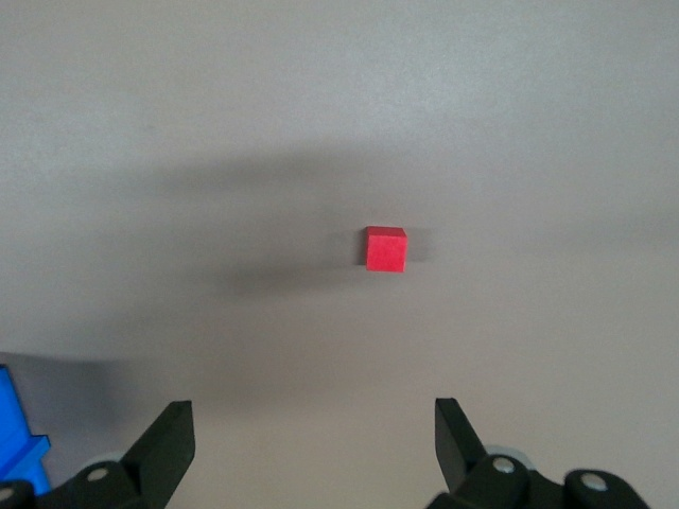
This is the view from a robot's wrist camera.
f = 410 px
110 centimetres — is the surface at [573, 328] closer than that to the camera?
Yep.
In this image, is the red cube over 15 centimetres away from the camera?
Yep.
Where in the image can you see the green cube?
Not found.
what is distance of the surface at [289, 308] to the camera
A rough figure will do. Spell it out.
Forty-three centimetres.
